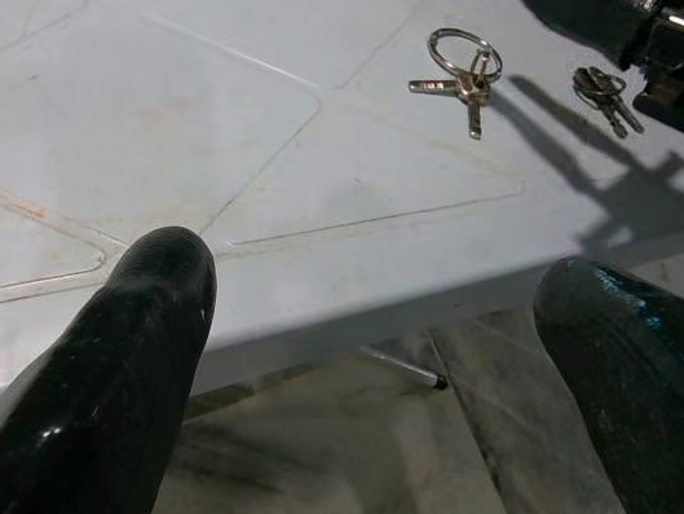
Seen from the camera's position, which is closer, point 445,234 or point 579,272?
point 579,272

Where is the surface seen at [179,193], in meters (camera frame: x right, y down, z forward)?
(-0.057, -0.022, 0.183)

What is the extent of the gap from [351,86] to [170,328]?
185mm

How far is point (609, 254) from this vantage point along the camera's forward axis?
219 mm

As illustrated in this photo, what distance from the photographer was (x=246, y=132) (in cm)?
20.7

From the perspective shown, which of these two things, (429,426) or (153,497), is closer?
(153,497)

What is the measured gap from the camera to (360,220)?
19.6cm

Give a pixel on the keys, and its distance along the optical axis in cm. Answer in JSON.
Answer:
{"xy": [463, 67], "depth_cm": 26.7}

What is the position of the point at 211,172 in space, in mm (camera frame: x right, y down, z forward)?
(-48, -31, 191)

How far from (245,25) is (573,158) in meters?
0.17

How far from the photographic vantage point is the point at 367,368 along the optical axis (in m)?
0.92

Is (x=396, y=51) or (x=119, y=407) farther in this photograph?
(x=396, y=51)

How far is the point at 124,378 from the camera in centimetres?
6.5

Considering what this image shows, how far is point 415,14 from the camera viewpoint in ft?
0.94

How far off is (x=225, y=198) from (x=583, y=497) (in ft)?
3.15

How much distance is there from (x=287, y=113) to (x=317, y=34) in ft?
0.20

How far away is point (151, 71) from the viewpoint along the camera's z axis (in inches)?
8.37

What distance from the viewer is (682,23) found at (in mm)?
151
